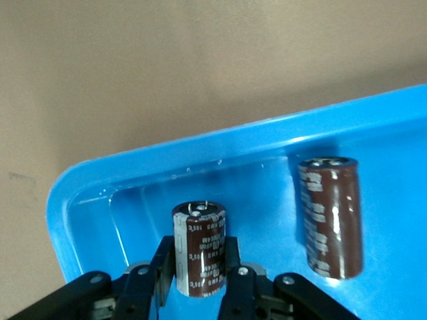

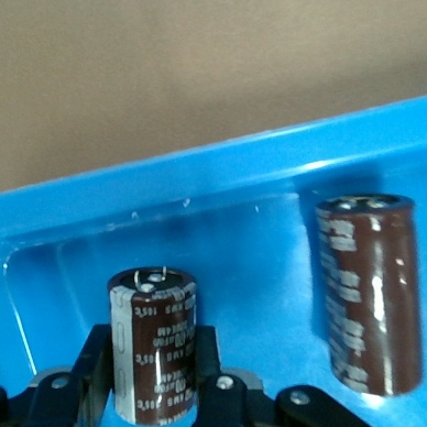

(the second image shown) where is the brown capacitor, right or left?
Right
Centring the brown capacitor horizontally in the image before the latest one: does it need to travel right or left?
Left
